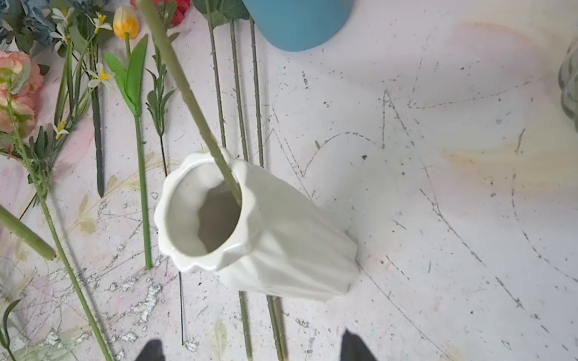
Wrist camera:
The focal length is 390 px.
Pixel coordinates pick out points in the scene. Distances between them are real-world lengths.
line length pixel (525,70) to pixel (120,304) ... 16.1in
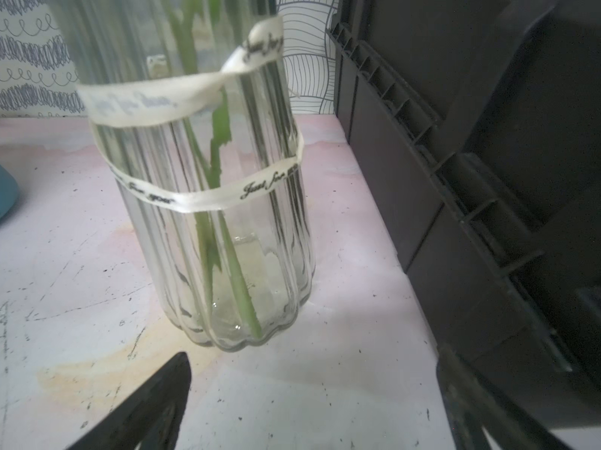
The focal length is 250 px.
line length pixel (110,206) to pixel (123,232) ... 1.6in
